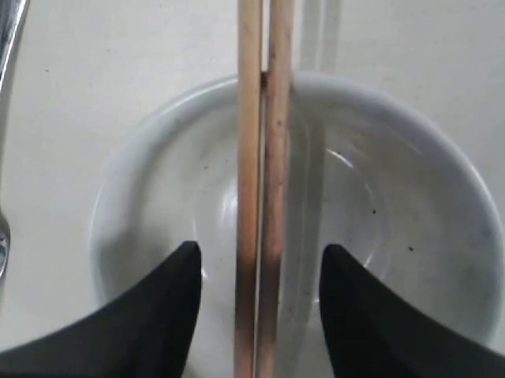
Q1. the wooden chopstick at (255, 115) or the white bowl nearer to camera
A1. The wooden chopstick

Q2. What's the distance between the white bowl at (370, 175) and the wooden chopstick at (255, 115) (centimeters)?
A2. ~7.3 centimetres

